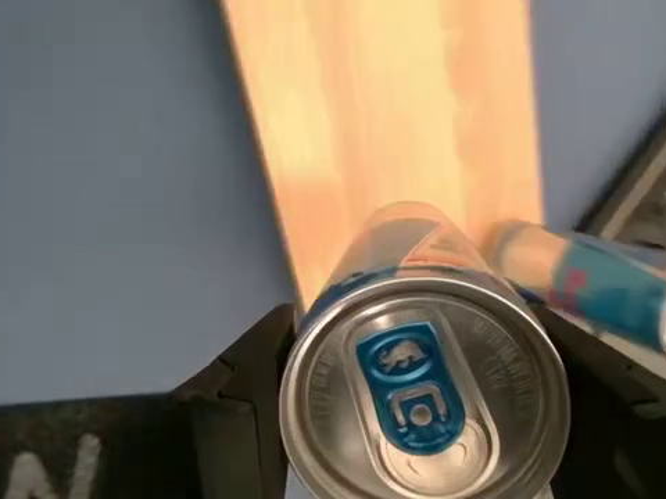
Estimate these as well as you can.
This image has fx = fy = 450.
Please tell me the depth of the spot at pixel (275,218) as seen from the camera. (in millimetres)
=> Close to 282 mm.
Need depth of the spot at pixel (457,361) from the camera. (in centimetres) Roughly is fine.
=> It's about 8 cm away.
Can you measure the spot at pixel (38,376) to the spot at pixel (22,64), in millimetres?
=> Best guess: 165 mm.
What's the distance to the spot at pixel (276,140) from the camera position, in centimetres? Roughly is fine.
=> Somewhere near 25 cm.
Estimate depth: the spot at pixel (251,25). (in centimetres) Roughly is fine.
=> 23 cm.
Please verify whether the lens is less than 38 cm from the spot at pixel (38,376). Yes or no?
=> yes
